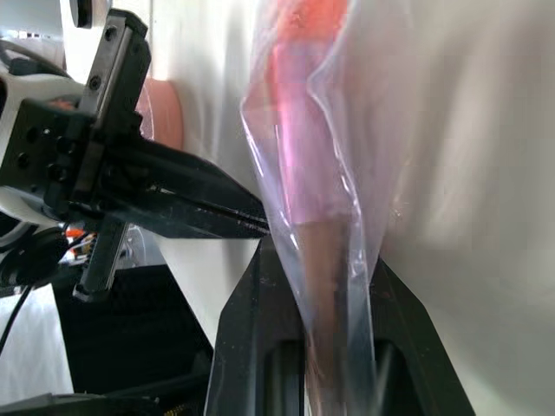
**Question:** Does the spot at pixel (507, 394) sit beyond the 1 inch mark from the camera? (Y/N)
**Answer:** Y

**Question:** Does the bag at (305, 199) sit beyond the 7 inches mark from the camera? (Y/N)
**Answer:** N

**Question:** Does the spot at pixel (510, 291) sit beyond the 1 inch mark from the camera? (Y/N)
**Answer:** Y

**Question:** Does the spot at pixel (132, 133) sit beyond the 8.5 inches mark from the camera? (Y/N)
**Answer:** N

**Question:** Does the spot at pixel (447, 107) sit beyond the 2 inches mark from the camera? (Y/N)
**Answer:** Y

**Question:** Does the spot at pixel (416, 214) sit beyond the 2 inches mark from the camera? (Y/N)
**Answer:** Y

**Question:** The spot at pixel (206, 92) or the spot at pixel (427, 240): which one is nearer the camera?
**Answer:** the spot at pixel (427, 240)

